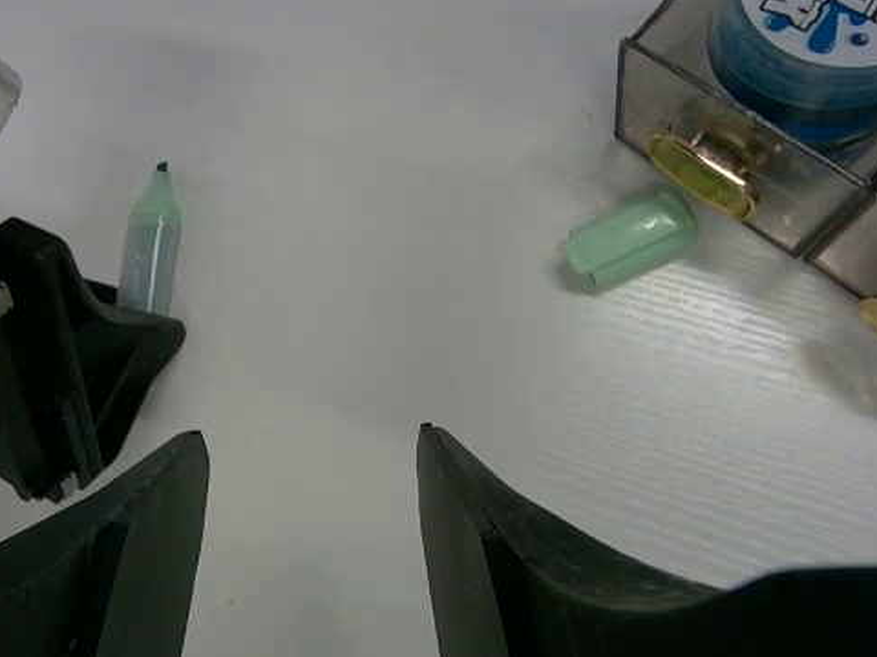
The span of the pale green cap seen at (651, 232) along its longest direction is 2 inches.
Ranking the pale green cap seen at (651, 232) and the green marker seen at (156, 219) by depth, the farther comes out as the green marker.
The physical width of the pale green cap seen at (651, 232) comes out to 1 inch.
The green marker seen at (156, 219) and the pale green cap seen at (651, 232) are 8 inches apart.
